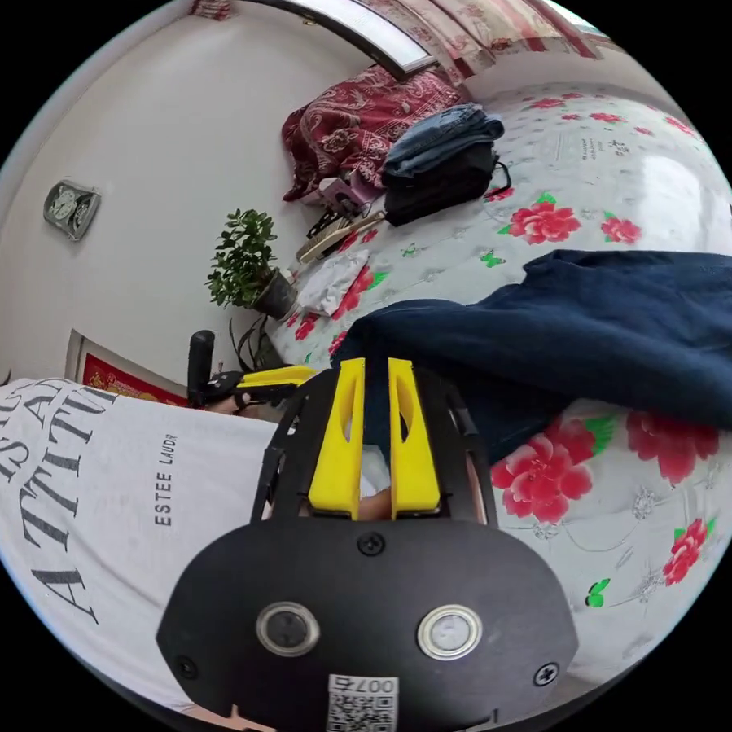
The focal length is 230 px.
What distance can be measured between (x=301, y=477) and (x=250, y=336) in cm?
138.5

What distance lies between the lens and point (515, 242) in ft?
1.088

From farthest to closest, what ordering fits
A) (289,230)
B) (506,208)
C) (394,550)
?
(289,230), (506,208), (394,550)

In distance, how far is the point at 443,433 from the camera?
0.077m

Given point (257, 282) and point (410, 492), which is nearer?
point (410, 492)

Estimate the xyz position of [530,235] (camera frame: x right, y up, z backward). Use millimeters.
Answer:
(296, 232, -310)

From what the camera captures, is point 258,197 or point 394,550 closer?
point 394,550

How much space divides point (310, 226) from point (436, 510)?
5.024 feet

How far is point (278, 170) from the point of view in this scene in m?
1.020

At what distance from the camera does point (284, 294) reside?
909 millimetres

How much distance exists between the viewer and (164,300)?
98.3 centimetres

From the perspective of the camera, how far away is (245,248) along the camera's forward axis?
77.5cm

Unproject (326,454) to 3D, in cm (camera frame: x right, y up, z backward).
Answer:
(-1.3, -2.9, -7.1)

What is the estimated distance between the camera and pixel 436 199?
50.4cm

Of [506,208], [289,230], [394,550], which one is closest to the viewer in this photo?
[394,550]

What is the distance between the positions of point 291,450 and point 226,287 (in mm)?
939

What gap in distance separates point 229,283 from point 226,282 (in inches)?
0.54

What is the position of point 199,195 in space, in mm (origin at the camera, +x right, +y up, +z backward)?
(-930, 967, -868)

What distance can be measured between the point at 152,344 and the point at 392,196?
149.4 centimetres

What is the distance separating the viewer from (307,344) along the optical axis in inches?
27.95

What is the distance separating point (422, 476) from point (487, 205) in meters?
0.604

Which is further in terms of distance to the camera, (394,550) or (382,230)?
(382,230)

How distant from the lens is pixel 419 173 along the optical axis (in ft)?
1.511
